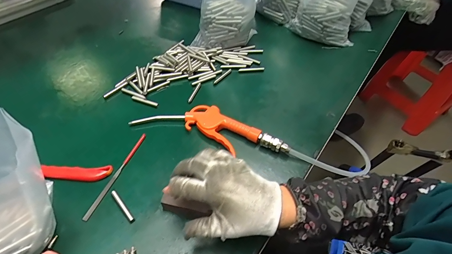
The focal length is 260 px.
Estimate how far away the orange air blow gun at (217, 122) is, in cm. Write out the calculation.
Edges: (128, 123), (290, 148)
Actual size ≈ 28.8 cm
Apparent size = √((290 - 128)² + (148 - 123)²) = 164 px
Distance = focal length × actual size / apparent size = 260 × 28.8 / 164 = 45.7 cm
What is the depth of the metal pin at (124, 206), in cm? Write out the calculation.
Edges: (112, 190), (133, 222)
Actual size ≈ 5.4 cm
Apparent size = √((133 - 112)² + (222 - 190)²) = 38 px
Distance = focal length × actual size / apparent size = 260 × 5.4 / 38 = 36.9 cm
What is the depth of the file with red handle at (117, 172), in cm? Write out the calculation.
Edges: (145, 134), (83, 221)
Actual size ≈ 16.7 cm
Apparent size = √((145 - 83)² + (221 - 134)²) = 107 px
Distance = focal length × actual size / apparent size = 260 × 16.7 / 107 = 40.6 cm
